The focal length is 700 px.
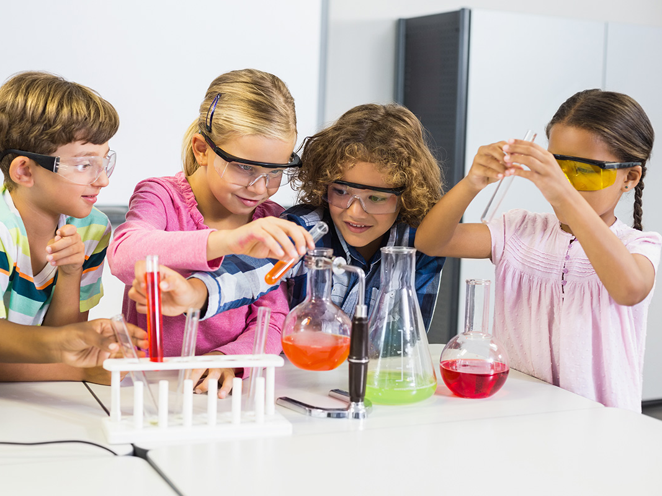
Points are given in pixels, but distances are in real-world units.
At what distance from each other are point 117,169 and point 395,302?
80.4 inches

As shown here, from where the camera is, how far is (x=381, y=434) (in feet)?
3.67

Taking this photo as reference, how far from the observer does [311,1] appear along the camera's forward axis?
10.8ft

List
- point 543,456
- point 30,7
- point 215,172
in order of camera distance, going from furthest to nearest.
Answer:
1. point 30,7
2. point 215,172
3. point 543,456

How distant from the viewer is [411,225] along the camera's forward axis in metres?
1.75

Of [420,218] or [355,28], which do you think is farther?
[355,28]

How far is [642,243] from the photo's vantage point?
1546 mm

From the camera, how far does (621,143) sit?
155cm

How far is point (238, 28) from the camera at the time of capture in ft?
10.4

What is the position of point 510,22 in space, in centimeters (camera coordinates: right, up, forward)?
(84, 106, 331)

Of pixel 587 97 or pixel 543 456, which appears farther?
pixel 587 97

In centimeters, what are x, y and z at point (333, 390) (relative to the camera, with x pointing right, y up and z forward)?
(0, -27, 133)

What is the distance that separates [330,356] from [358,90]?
2625 mm

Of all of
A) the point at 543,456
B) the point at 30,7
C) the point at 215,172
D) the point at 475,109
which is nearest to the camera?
the point at 543,456

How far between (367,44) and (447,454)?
2873 millimetres

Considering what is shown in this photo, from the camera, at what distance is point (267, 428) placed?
1102 mm

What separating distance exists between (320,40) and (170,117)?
0.84 meters

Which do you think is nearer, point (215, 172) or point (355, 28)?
point (215, 172)

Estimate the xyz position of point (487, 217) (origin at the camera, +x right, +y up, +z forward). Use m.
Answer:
(0.30, 0.06, 1.35)

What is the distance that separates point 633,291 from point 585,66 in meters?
2.38

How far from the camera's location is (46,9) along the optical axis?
278cm

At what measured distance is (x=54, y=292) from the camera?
1505 millimetres

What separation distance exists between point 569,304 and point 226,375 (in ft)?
2.57
